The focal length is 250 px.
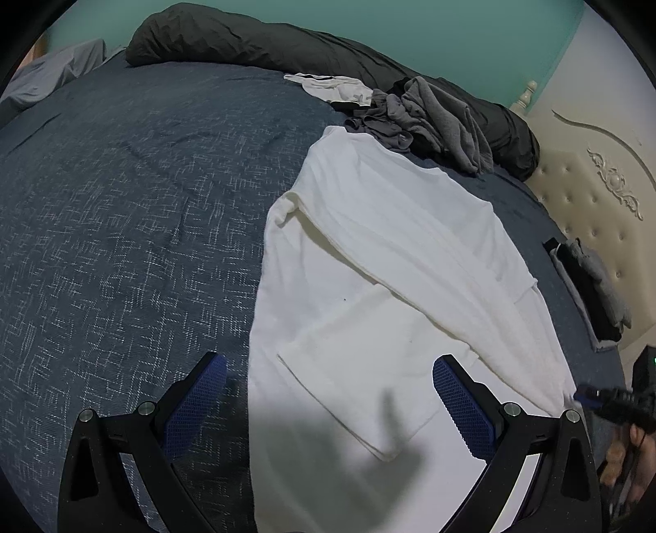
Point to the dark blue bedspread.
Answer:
(123,213)

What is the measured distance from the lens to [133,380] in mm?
103

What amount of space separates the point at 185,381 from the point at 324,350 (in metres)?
0.096

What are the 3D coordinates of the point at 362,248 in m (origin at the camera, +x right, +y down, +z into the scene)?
(0.028, -0.026, 0.207)

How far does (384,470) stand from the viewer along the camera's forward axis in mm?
118

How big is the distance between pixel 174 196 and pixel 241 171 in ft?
0.246

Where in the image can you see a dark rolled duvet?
[246, 41]

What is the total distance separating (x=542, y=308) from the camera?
0.286 m

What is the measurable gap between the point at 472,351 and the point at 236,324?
196 millimetres

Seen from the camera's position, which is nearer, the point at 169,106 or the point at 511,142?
the point at 169,106

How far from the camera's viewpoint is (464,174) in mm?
533

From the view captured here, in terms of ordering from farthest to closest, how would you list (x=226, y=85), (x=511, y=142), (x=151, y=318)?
1. (x=511, y=142)
2. (x=226, y=85)
3. (x=151, y=318)

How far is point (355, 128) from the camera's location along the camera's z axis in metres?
0.415

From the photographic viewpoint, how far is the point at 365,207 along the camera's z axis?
24.5 centimetres

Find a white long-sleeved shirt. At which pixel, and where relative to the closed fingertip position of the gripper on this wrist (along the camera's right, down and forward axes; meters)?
(394, 254), offset (0.058, -0.057, 0.087)

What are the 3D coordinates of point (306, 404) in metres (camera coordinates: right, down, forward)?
(-0.013, 0.070, 0.131)

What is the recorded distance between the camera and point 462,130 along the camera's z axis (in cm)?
46.8

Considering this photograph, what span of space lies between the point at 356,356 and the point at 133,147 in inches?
12.10

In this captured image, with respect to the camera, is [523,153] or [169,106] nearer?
[169,106]

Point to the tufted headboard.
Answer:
[595, 185]

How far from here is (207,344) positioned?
13.6 cm
